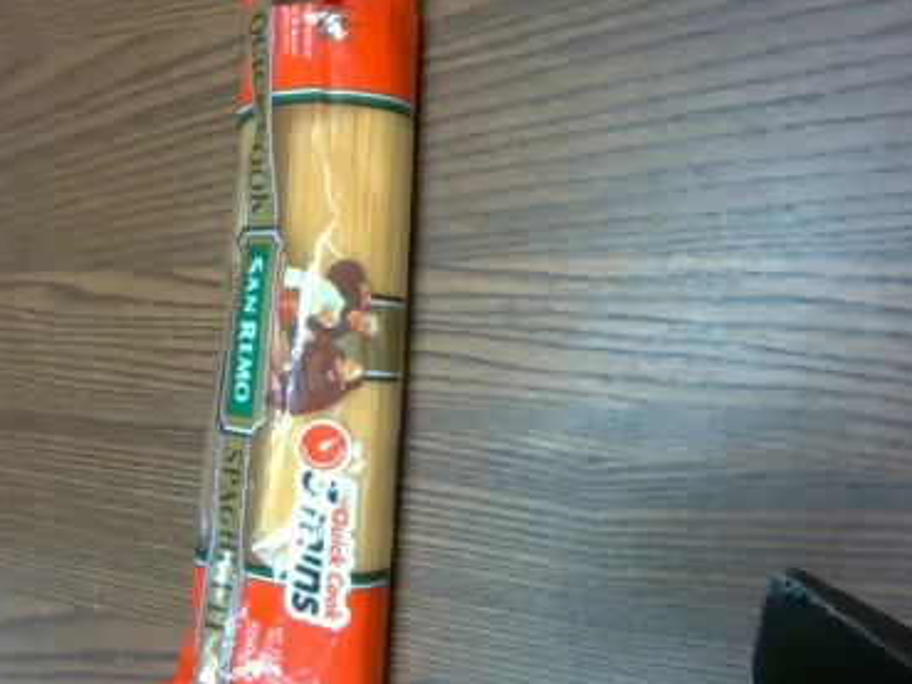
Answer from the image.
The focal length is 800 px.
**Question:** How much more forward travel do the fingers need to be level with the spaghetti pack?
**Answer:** About 0.147 metres along the axis.

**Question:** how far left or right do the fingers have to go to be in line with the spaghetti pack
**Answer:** That's 0.030 metres left.

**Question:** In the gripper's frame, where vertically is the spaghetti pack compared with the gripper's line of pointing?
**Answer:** Move 0.161 metres down.

